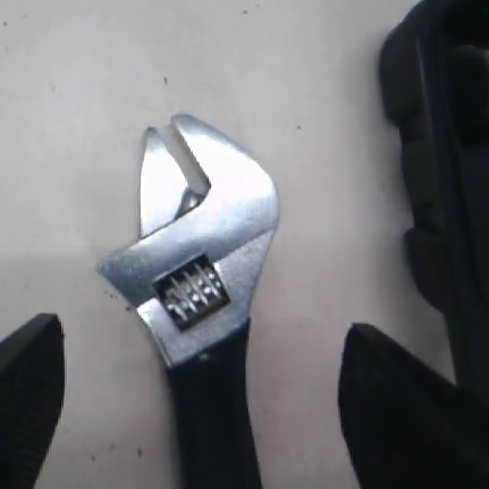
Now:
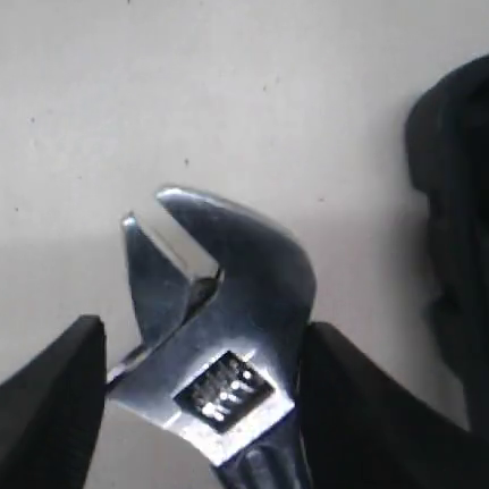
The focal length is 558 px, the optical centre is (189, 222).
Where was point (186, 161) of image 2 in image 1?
[165, 80]
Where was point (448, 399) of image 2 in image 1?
[419, 333]
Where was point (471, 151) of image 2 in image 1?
[446, 72]
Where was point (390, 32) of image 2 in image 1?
out of view
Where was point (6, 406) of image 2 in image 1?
on the gripper
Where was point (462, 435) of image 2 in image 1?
on the gripper
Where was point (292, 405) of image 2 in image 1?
moved
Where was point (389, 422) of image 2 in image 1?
on the gripper
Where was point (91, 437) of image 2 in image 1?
on the gripper
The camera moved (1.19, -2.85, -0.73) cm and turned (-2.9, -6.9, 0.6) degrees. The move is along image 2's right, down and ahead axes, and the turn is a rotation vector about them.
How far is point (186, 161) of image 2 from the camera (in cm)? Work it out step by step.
Match in image 1: (165, 80)
Lens distortion: small
With the camera's turn undone = (165, 80) rotated by (2.9, 6.9, -0.6) degrees = (231, 49)
Parallax in y = 49 - 161 = -112 px
Pixels from centre = 49 - 222 = -173 px
Depth = (focal length * move down - pixels from centre * move ahead) / parallax = (558 * (-2.85) - (-173) * (-0.73)) / (-112) = (-1590.3 - 126.29) / (-112) = -1716.59 / (-112) = 15.3 cm
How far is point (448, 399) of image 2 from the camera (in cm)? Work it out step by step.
Match in image 1: (419, 333)
Lens distortion: small
With the camera's turn undone = (419, 333) rotated by (2.9, 6.9, -0.6) degrees = (501, 307)
Parallax in y = 307 - 399 = -92 px
Pixels from centre = 307 - 222 = 85 px
Depth = (focal length * move down - pixels from centre * move ahead) / parallax = (558 * (-2.85) - 85 * (-0.73)) / (-92) = (-1590.3 - (-62.05)) / (-92) = -1528.25 / (-92) = 16.6 cm
